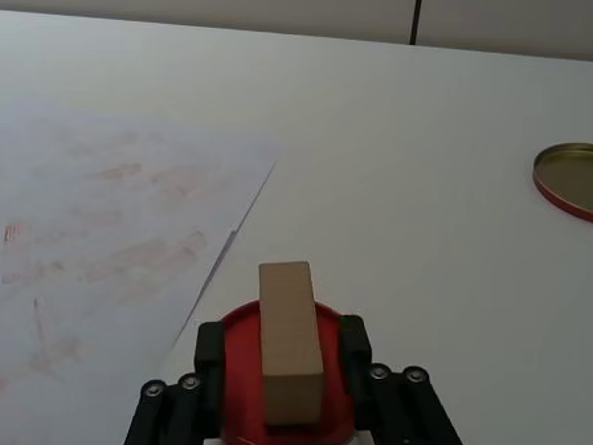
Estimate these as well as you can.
What depth does the camera see the paper at (19, 285) at? A rough figure will do. roughly 24 centimeters
Distance of the spot at (389, 11) from the lens? A rough figure will do. roughly 41 centimeters
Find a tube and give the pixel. can't see any tube
